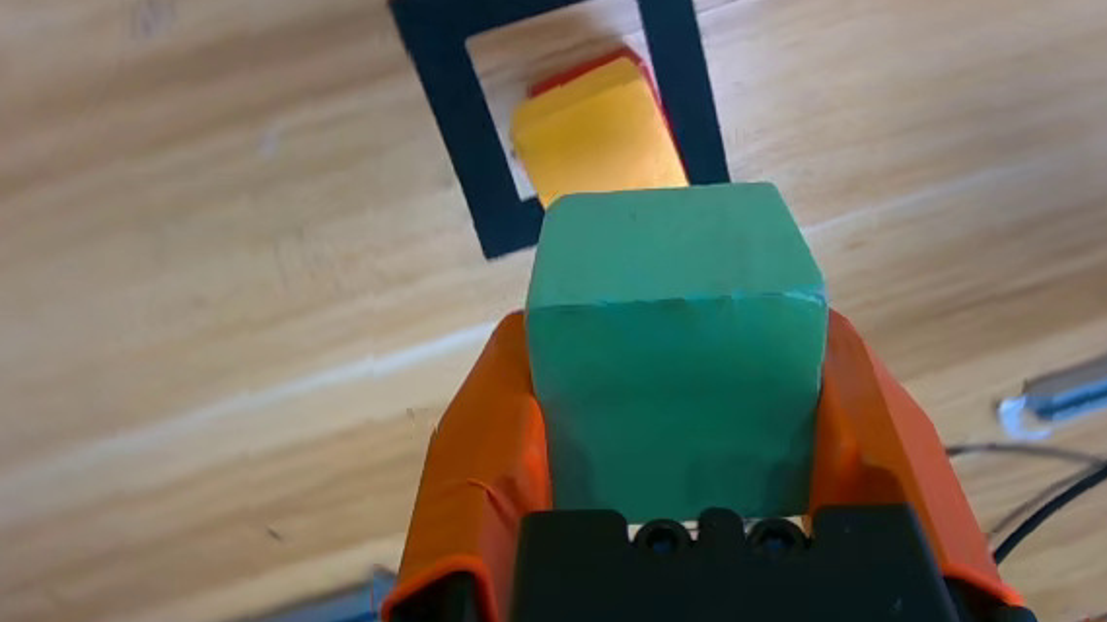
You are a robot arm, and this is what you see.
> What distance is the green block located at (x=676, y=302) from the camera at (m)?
0.106 meters
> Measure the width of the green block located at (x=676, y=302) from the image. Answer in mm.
42 millimeters
